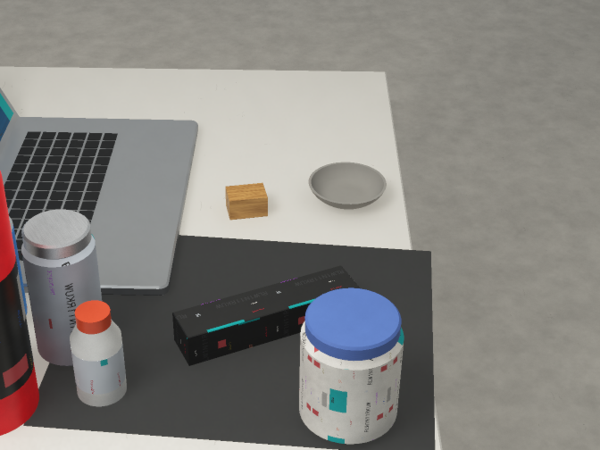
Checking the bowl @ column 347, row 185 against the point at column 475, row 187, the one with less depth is the bowl @ column 347, row 185.
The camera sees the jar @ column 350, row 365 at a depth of 86 centimetres.
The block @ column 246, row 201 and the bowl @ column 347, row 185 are 13 centimetres apart.
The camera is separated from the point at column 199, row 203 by 122 centimetres.
